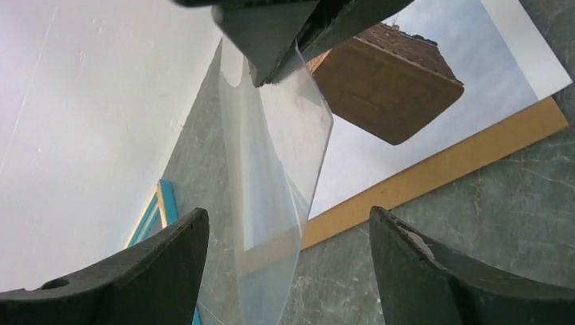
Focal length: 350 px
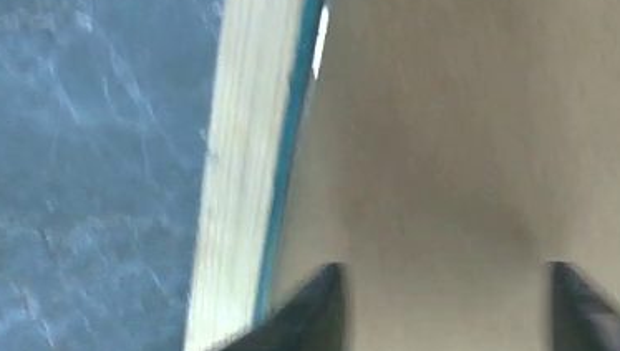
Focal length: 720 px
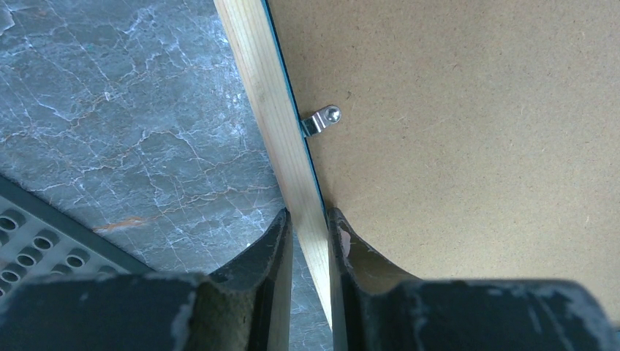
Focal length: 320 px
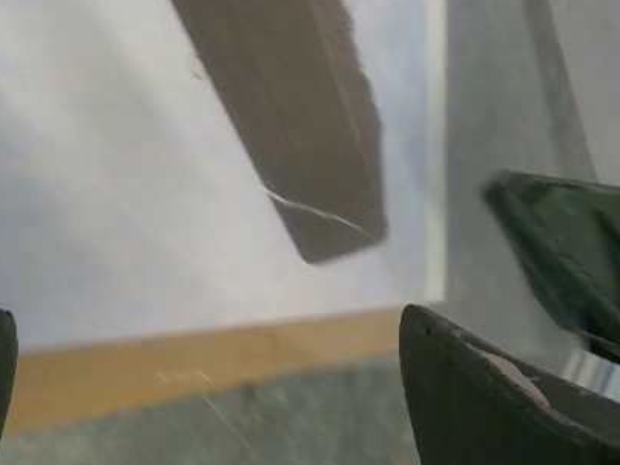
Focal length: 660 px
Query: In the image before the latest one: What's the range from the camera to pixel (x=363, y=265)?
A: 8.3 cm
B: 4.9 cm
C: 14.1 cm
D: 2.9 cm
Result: A
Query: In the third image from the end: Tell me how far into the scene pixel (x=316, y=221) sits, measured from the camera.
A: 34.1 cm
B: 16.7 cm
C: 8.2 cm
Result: B
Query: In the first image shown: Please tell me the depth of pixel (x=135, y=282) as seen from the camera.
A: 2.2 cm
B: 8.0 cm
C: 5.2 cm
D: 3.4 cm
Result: B
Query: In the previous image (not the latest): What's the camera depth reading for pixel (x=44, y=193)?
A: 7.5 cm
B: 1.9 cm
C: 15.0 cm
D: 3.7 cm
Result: C
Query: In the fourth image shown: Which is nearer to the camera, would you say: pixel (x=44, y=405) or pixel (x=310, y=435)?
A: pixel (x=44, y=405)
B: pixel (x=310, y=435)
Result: A
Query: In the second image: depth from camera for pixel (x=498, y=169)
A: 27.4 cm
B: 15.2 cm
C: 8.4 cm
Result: B
